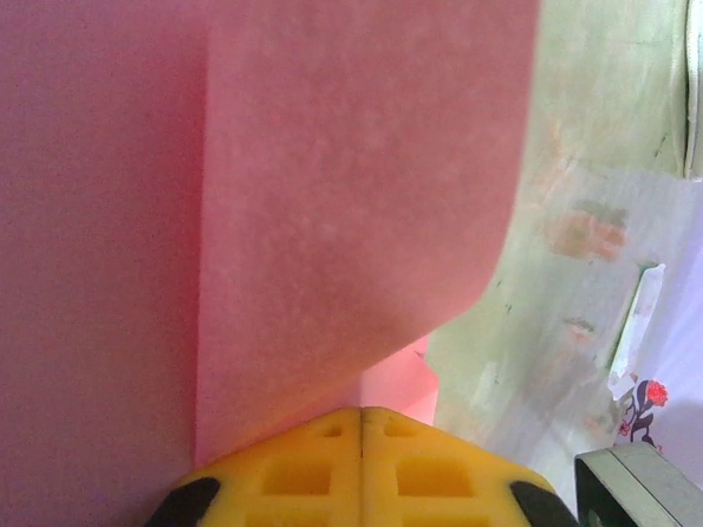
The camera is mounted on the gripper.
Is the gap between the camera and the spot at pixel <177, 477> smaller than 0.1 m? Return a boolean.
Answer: True
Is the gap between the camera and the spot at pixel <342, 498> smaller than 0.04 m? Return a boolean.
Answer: False
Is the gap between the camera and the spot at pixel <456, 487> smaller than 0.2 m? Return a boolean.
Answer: True
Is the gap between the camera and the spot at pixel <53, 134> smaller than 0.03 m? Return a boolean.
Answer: False
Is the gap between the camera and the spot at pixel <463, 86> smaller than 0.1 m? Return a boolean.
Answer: True
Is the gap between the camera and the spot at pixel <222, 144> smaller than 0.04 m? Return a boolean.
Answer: False
